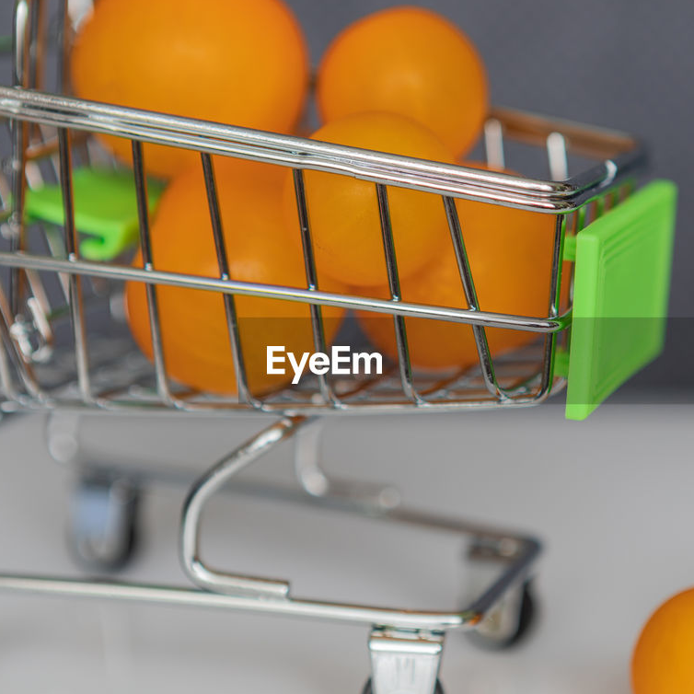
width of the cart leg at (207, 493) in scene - 2.3 centimeters
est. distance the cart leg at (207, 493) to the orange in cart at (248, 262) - 4.3 centimeters
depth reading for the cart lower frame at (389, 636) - 32.4 centimeters
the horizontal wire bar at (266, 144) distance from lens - 29.7 centimeters
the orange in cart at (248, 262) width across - 3.9 centimeters
